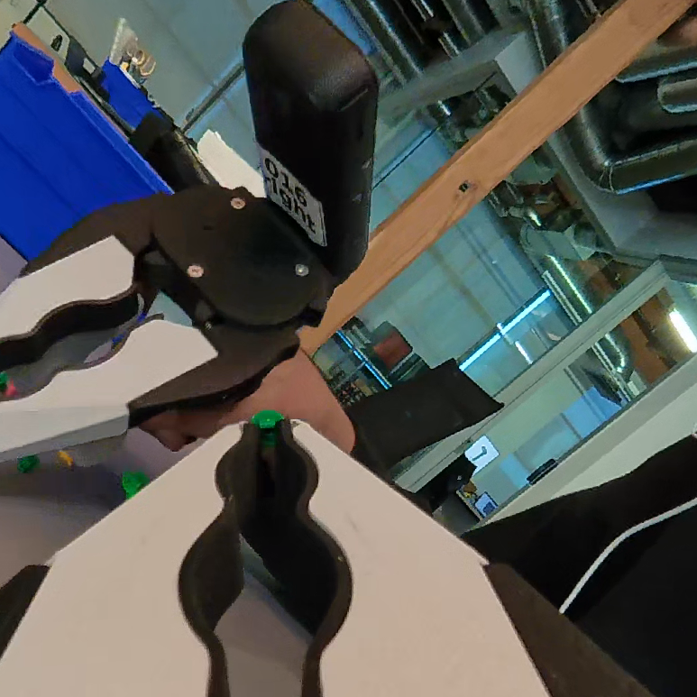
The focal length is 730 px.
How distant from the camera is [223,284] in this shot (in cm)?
28.0

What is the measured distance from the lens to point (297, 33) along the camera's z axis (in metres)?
0.239

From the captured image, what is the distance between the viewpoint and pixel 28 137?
50.1 cm

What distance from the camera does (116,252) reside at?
11.01 inches

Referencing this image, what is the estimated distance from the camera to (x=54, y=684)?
0.226 feet

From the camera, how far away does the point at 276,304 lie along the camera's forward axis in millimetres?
282
